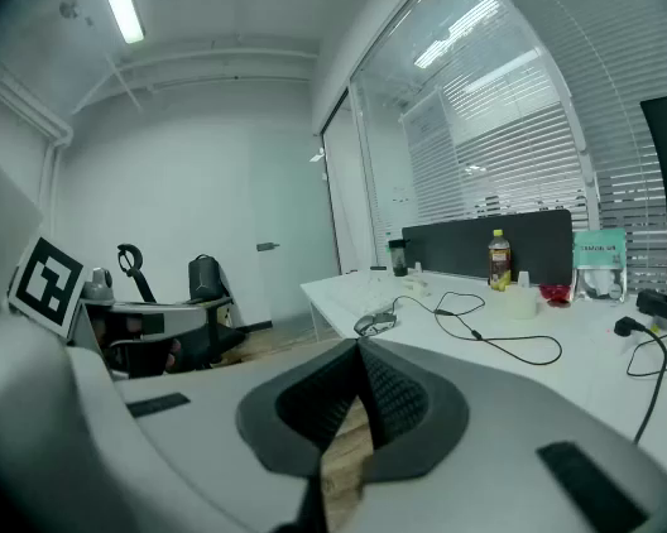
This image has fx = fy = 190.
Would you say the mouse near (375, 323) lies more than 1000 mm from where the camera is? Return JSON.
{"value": false}
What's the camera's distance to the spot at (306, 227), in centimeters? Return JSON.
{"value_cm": 211.5}
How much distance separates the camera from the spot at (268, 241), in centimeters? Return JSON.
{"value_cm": 197.3}
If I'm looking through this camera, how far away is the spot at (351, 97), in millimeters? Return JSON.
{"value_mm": 1250}
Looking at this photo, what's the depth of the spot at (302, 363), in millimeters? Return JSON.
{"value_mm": 83}
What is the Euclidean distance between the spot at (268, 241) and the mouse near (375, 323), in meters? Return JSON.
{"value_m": 1.749}
